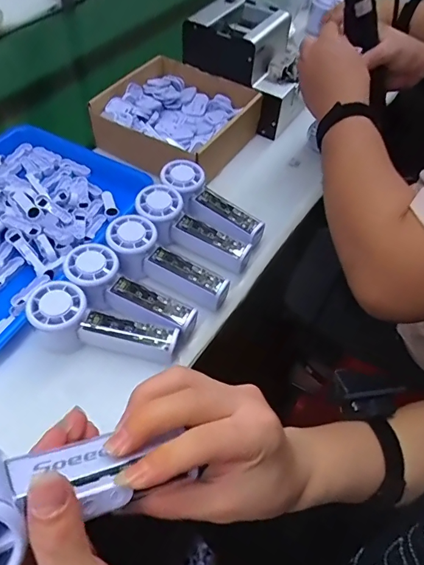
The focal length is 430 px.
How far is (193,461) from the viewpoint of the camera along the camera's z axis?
0.769 feet

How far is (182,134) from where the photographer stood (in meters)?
0.652

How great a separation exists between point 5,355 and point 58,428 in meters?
0.211

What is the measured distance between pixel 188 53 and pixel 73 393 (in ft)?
1.815

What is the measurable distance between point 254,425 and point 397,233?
0.739ft

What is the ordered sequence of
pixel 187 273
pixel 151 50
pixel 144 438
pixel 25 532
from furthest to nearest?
pixel 151 50, pixel 187 273, pixel 144 438, pixel 25 532

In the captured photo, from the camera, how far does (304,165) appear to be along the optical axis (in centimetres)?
72.1

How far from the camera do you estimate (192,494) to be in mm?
259

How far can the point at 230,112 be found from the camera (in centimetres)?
68.8

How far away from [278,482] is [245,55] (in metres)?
0.595

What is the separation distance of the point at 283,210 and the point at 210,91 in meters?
0.253

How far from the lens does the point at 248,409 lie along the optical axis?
26.2 centimetres

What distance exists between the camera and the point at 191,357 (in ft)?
1.552

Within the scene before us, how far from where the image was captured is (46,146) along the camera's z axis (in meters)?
0.650

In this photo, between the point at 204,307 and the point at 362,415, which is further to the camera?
the point at 204,307

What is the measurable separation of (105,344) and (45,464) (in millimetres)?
219

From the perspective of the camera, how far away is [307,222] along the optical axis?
0.634 meters

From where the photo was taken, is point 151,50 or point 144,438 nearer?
point 144,438

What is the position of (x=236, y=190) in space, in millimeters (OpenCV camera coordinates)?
(48, -178, 827)

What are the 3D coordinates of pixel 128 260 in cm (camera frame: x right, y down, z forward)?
(-9.6, -2.6, 49.3)

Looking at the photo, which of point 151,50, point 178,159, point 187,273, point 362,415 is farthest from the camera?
point 151,50

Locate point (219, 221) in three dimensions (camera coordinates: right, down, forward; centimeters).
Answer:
(0.9, -7.8, 54.6)

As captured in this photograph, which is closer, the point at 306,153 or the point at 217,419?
the point at 217,419
